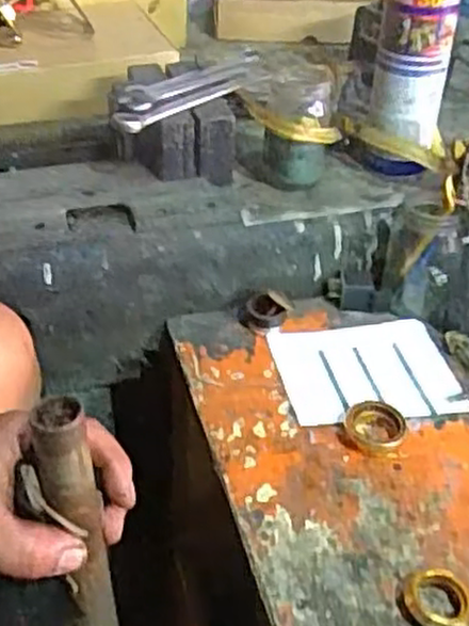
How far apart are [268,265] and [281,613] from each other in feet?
1.04

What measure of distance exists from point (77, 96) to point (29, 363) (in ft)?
1.21

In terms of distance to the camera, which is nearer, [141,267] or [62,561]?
[62,561]

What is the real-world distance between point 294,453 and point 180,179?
0.857 feet

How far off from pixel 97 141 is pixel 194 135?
102 mm

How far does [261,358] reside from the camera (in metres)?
0.69

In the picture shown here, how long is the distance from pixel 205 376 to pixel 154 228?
138mm

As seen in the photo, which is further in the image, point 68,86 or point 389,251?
point 68,86

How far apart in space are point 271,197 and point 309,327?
0.13 meters

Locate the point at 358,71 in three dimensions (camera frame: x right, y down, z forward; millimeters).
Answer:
(150, -292, 943)

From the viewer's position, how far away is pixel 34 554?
1.340 feet

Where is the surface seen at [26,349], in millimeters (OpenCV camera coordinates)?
(-157, 27, 582)

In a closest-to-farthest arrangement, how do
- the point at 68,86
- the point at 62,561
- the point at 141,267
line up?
the point at 62,561, the point at 141,267, the point at 68,86

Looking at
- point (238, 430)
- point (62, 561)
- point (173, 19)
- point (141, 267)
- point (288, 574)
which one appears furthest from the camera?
point (173, 19)

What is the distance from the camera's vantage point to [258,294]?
2.406ft

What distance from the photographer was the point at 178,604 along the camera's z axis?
35.68 inches

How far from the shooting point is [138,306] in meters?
0.71

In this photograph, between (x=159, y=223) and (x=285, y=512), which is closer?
(x=285, y=512)

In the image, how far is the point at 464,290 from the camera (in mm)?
716

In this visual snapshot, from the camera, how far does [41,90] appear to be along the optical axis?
2.690ft

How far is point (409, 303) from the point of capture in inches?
29.06

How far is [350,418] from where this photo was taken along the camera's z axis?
622mm

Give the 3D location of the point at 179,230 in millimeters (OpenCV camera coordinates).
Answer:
(-49, -74, 698)
